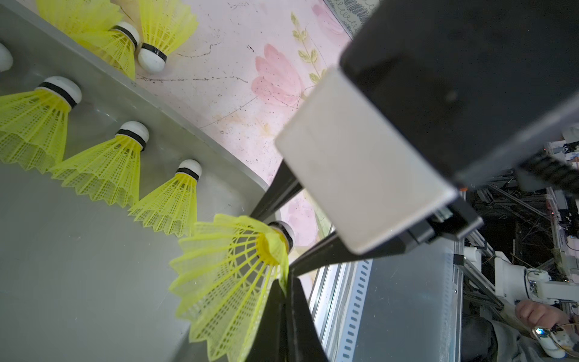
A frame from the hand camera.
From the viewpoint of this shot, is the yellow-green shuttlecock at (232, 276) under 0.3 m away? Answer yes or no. yes
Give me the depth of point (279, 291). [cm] 8.4 cm
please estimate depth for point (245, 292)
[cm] 11.4 cm
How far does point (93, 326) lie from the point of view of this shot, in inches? 7.5 in
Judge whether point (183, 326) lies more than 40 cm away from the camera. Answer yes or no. no
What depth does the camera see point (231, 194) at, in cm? 27.5 cm
